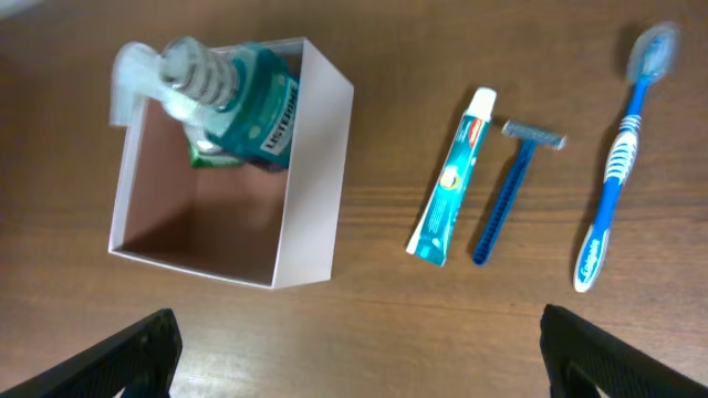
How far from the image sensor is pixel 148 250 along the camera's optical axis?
1.240 ft

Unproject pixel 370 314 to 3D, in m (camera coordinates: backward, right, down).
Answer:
(-0.325, 0.017, 0.106)

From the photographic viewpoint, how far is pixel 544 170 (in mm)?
282

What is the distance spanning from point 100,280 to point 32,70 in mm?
438

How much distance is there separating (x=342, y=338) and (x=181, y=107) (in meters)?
0.237

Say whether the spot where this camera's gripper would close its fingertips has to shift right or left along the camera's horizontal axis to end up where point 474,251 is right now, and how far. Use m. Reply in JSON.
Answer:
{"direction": "right", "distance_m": 0.100}

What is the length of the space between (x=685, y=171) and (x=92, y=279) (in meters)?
0.653

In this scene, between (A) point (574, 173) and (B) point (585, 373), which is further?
(A) point (574, 173)

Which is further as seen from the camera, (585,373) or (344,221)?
(344,221)

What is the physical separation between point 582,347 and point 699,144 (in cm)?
26.3

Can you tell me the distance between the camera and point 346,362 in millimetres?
328

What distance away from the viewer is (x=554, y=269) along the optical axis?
271 millimetres

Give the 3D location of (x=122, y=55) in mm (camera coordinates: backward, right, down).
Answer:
(-209, -134, -83)

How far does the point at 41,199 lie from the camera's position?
571 mm

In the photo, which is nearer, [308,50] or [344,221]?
[308,50]

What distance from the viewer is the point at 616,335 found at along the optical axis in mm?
250

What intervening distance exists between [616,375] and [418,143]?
10.76 inches

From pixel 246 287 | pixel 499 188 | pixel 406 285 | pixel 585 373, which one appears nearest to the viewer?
pixel 585 373

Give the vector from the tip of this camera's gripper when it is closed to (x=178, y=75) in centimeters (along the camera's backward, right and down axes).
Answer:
(-11.7, -10.2, -10.7)

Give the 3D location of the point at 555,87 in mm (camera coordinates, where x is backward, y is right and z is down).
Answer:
(-287, 165, -89)

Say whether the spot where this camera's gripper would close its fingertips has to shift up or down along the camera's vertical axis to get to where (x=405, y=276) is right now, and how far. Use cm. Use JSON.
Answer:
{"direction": "down", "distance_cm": 3.5}

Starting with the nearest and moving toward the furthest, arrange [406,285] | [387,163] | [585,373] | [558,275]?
[585,373]
[558,275]
[406,285]
[387,163]

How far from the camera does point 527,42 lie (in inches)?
11.83

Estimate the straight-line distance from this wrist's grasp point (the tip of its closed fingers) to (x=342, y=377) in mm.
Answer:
267

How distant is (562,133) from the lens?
0.281m

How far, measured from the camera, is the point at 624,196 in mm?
259

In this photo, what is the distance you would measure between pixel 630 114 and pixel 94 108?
665 mm
